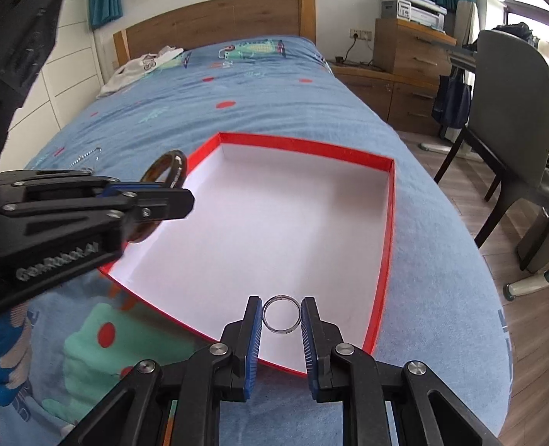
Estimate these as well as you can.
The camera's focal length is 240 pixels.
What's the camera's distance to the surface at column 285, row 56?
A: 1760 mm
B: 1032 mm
B
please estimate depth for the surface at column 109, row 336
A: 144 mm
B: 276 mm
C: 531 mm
A
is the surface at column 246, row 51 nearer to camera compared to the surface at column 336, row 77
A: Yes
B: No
A
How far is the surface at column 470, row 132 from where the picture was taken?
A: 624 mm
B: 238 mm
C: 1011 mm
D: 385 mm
A
